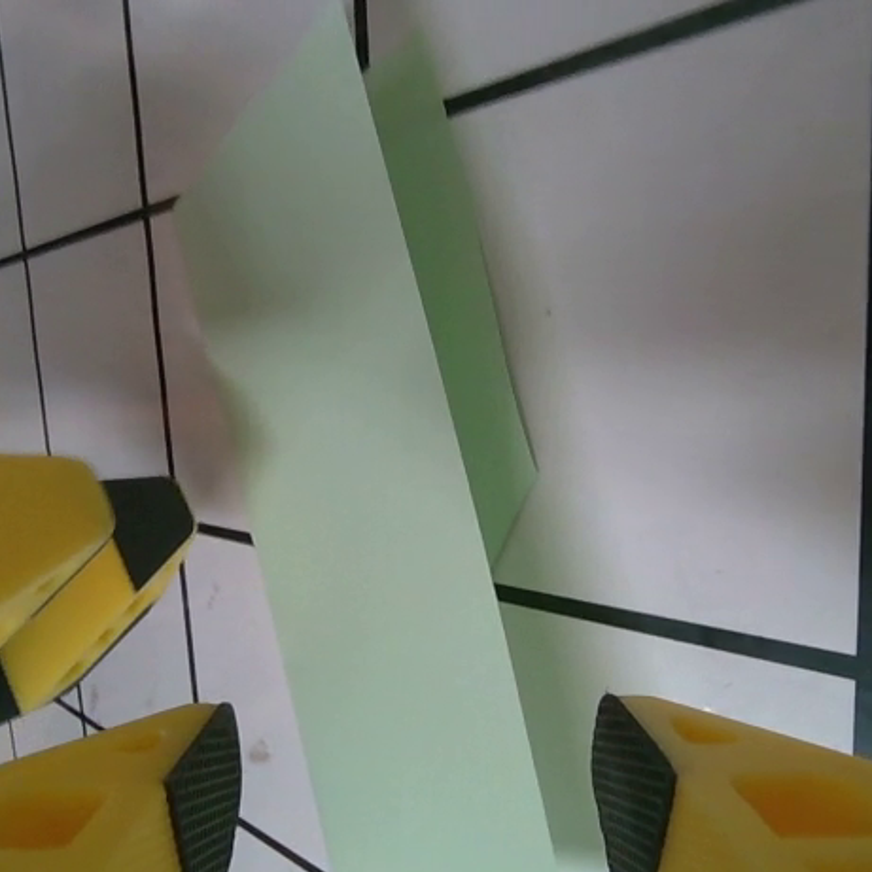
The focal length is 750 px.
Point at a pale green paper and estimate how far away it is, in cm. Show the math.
Location: (428, 178)
Opposite edges: (395, 53), (516, 514)
Apparent span = √((516 − 395)² + (514 − 53)²) = 477 px
Physical span ≈ 10.1 cm
Distance = focal length × physical span / apparent span = 750 × 10.1 / 477 = 15.9 cm
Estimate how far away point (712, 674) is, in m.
0.130
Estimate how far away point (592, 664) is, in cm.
14.6
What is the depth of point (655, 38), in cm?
12.1
